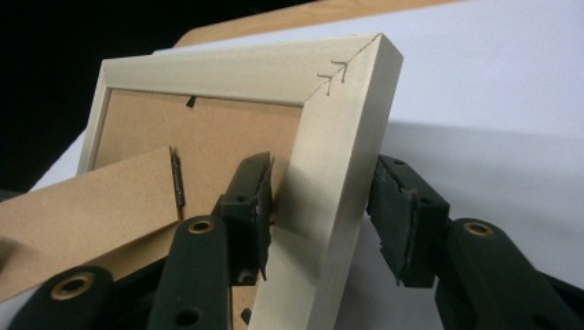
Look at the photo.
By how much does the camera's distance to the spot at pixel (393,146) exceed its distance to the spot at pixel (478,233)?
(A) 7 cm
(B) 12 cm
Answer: (B) 12 cm
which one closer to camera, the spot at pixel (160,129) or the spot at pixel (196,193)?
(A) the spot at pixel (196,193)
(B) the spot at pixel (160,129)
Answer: (A) the spot at pixel (196,193)
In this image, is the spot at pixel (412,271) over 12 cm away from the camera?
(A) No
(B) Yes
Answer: (A) No
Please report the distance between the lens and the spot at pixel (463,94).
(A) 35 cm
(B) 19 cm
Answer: (B) 19 cm
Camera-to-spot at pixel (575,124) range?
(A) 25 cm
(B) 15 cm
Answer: (B) 15 cm
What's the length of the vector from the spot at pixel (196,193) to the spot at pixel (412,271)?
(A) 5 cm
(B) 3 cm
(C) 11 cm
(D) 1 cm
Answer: (C) 11 cm
